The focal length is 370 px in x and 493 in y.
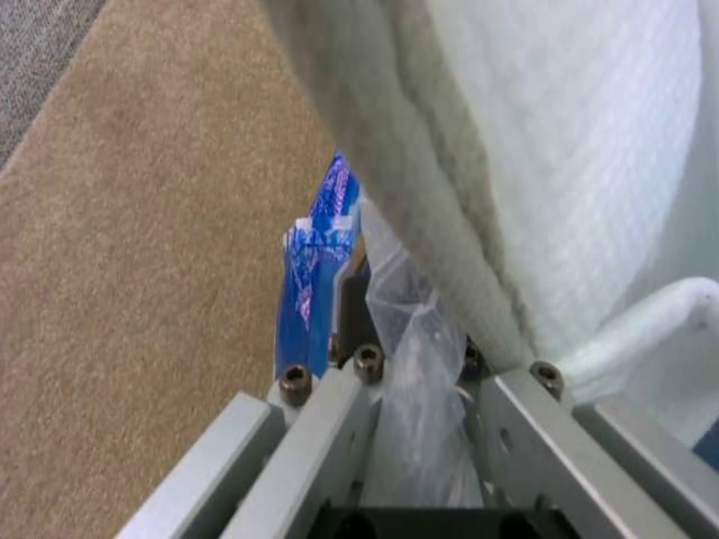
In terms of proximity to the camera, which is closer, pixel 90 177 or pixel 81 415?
pixel 81 415

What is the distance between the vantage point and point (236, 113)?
1.365 feet

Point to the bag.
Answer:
[419, 330]

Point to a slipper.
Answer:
(570, 150)

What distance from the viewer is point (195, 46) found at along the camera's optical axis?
0.43 metres

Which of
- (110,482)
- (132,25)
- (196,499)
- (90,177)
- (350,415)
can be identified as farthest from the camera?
(132,25)

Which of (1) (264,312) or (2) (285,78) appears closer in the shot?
(1) (264,312)

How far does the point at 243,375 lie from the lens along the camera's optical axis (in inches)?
13.32

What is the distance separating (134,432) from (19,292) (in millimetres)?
144

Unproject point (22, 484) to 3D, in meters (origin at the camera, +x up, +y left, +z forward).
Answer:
(-0.127, 0.267, 0.290)

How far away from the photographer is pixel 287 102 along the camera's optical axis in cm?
43.1

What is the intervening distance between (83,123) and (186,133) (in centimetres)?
10.3

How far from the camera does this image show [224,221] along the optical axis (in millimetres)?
377

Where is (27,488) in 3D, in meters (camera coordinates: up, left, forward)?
(-0.130, 0.263, 0.290)

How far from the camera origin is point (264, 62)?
44.2 centimetres

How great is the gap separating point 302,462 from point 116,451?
12.55 inches

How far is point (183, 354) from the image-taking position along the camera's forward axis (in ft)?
1.10

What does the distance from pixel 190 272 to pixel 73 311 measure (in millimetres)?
102

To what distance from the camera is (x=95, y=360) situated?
1.056 ft
